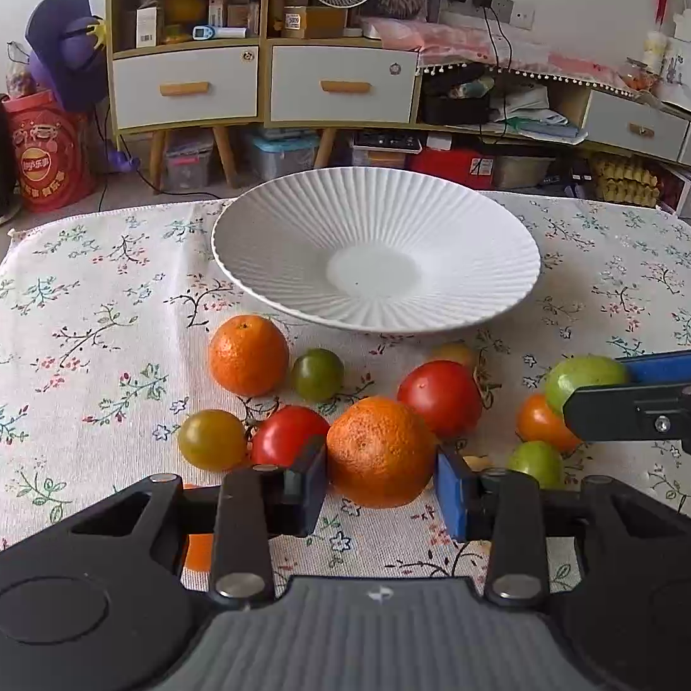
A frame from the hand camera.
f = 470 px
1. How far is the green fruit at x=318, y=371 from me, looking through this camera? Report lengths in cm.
22.4 cm
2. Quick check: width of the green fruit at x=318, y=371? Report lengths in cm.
2.5 cm
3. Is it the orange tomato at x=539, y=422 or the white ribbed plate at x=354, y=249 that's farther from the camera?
the white ribbed plate
